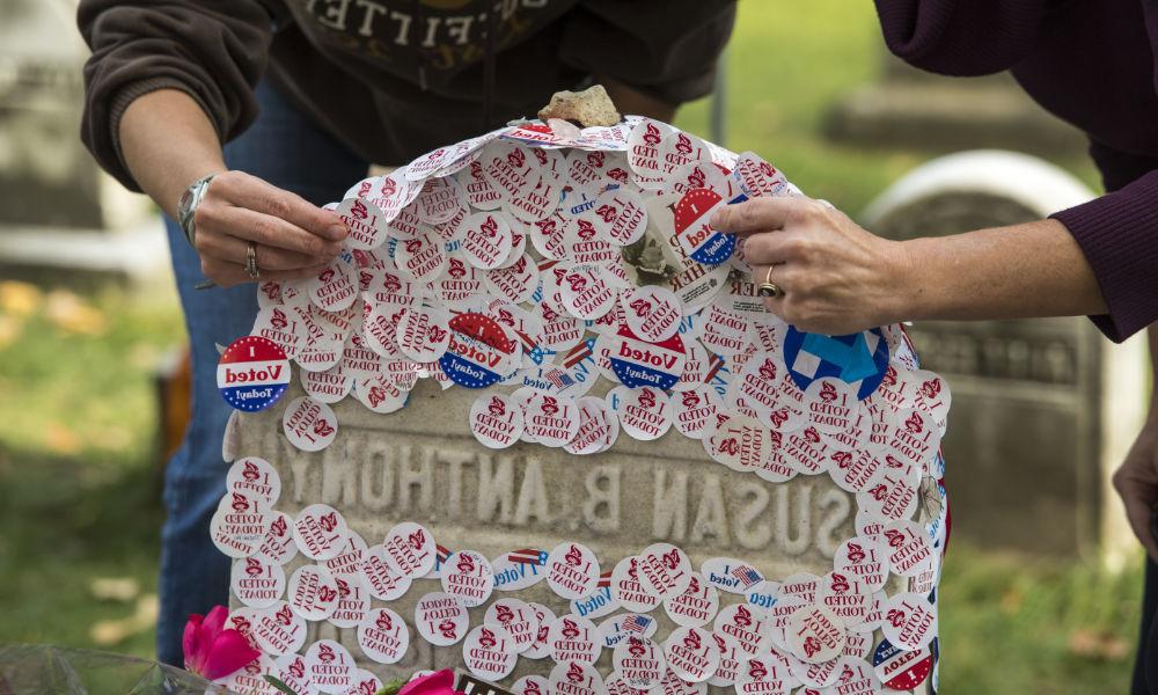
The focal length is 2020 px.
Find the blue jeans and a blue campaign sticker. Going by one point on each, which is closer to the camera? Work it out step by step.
Blue jeans: at (221, 324), depth ≈ 173.4 cm
Blue campaign sticker: at (837, 358), depth ≈ 136.3 cm
Comparison: 136.3 < 173.4
Closer: blue campaign sticker
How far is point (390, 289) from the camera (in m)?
1.418
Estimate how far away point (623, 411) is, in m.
1.409
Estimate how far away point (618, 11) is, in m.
1.698
